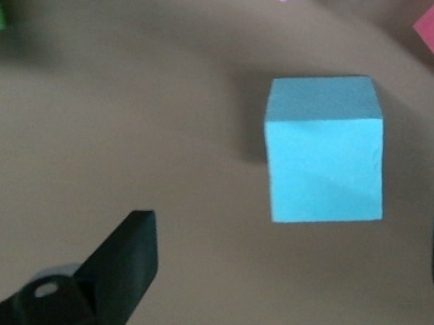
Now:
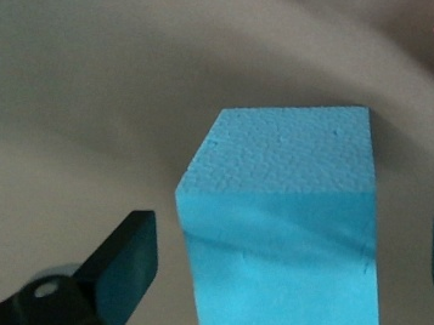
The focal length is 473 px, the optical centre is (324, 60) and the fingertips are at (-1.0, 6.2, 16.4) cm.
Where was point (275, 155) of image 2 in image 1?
[318, 103]
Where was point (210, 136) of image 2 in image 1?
[273, 93]
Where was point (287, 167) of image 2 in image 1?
[328, 109]
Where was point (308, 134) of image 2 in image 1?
[335, 91]
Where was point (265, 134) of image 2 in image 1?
[308, 92]
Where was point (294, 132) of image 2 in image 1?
[326, 91]
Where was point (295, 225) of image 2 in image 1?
[332, 141]
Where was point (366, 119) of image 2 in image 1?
[370, 83]
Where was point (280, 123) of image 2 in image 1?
[316, 86]
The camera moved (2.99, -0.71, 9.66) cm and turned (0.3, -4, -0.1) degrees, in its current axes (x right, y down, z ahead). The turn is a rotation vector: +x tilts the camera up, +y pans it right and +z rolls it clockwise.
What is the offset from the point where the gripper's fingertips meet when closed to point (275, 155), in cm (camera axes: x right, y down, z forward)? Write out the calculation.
Same point in image 1: (318, 103)
Lens distortion: small
Corrected for the turn = (318, 103) rotated by (-0.3, 4, 0.1) degrees = (351, 106)
Parallax in x = 351 - 275 = 76 px
Pixels from centre = 351 - 324 = 27 px
Depth = (focal length * move right - pixels from centre * move ahead) / parallax = (473 * 2.99 - 27 * 9.66) / 76 = (1414.27 - 260.82) / 76 = 1153.45 / 76 = 15.2 cm
Right of the camera = (x - centre x) * depth / focal length = (275 - 324) * 15.2 / 473 = -1.6 cm
Down from the camera = (y - centre y) * depth / focal length = (155 - 60) * 15.2 / 473 = 3.1 cm
From the fingertips = (right, down, depth) - fingertips = (-1.6, 3.1, 15.2) - (-1.0, 6.2, 16.4) = (-0.6, -3.1, -1.2) cm
Is that point where the fingertips would close? no
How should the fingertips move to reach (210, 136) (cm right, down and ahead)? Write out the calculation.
Same point in image 1: (273, 93)
Lens distortion: small
Corrected for the turn = (273, 93) rotated by (-0.3, 4, 0.1) degrees = (306, 95)
Parallax in x = 306 - 210 = 96 px
Pixels from centre = 306 - 324 = -18 px
Depth = (focal length * move right - pixels from centre * move ahead) / parallax = (473 * 2.99 - (-18) * 9.66) / 96 = (1414.27 - (-173.88)) / 96 = 1588.15 / 96 = 16.5 cm
Right of the camera = (x - centre x) * depth / focal length = (210 - 324) * 16.5 / 473 = -4.0 cm
Down from the camera = (y - centre y) * depth / focal length = (136 - 60) * 16.5 / 473 = 2.7 cm
From the fingertips = (right, down, depth) - fingertips = (-4.0, 2.7, 16.5) - (-1.0, 6.2, 16.4) = (-3.0, -3.5, 0.1) cm
Is that point where the fingertips would close? no
